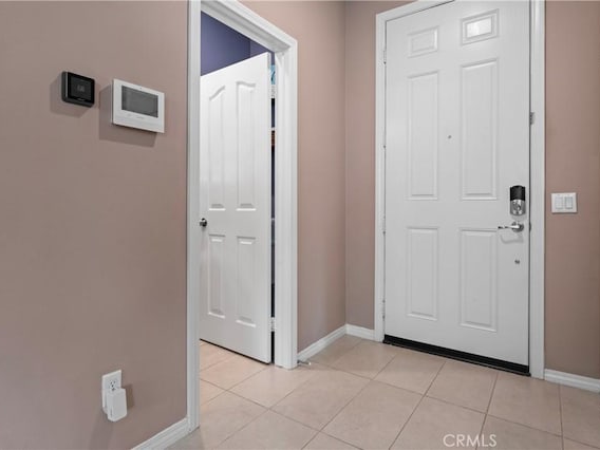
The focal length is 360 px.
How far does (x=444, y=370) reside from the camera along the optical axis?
2219 millimetres

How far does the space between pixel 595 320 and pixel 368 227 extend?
1.40 metres

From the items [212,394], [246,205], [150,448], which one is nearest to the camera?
[150,448]

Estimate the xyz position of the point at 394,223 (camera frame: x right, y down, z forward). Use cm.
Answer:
(68, -1, 262)

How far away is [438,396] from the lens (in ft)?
6.25

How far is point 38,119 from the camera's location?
43.9 inches

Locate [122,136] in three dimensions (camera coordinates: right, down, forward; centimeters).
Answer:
(-66, -33, 134)

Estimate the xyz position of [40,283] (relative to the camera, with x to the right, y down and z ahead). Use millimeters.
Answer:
(-824, 186, 1135)

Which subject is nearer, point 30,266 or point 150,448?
point 30,266

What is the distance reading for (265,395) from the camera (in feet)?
6.28

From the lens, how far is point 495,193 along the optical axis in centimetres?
222

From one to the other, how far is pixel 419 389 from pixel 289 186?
1.36 metres

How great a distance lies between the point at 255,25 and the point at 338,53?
3.13ft

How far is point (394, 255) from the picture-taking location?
262cm

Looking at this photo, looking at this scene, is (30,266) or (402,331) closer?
(30,266)

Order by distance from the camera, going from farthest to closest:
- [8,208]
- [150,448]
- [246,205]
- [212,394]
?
[246,205], [212,394], [150,448], [8,208]

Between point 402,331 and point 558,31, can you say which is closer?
point 558,31

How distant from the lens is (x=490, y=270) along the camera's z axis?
7.43 ft

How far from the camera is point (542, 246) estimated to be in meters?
2.10

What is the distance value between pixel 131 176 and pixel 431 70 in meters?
2.04

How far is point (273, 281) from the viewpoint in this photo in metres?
2.33

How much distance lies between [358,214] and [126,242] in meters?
1.80

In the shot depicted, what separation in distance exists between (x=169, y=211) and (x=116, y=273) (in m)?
0.32
